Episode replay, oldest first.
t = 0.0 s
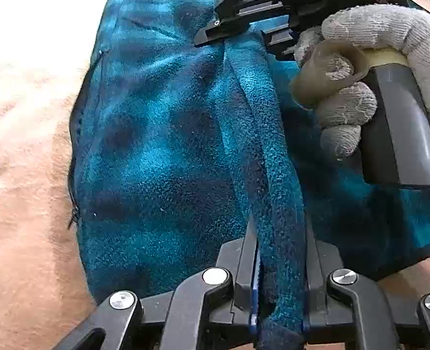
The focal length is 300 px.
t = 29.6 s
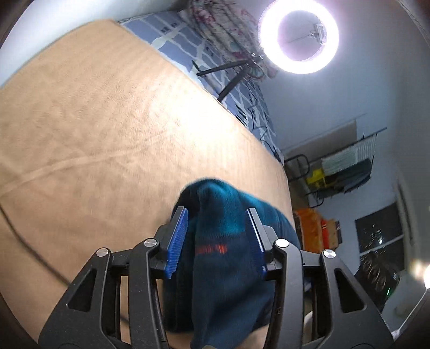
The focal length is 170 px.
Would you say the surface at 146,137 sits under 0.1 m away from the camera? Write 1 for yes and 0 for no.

0

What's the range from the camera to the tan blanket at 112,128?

Approx. 0.194 m

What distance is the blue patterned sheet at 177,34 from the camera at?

Approx. 0.487 m

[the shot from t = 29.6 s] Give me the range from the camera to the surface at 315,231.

Approx. 1.623 m

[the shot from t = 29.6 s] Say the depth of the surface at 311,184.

Approx. 2.329 m

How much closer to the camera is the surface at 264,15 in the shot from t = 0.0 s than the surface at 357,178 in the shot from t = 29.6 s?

1.762 m

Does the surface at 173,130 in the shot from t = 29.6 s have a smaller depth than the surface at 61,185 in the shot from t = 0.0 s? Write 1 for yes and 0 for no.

0

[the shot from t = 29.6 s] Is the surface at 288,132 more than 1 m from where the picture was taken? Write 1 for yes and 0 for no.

1

